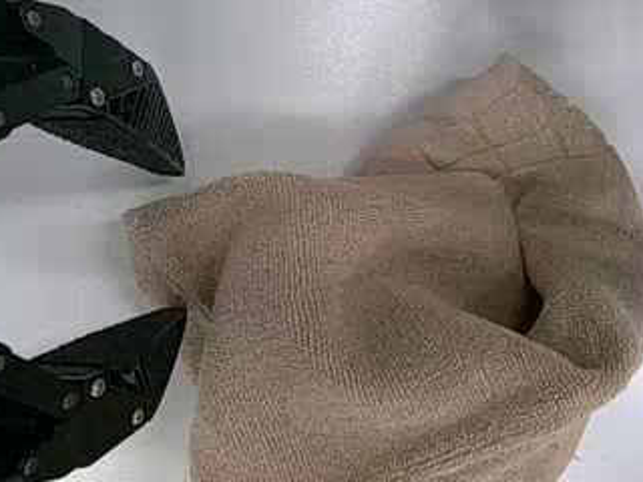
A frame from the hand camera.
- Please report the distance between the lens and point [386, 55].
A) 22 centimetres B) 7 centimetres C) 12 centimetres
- A
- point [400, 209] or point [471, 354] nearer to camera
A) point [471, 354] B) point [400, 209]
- A
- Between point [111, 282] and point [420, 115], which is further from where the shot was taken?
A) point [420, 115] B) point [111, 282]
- A
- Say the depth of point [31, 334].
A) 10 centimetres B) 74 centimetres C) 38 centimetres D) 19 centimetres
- D
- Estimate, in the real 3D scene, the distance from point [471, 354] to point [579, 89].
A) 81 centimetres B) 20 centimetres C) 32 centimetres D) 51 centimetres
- B
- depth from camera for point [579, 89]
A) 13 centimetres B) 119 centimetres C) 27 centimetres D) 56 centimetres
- C
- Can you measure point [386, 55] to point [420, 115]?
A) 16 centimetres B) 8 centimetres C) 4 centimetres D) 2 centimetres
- C
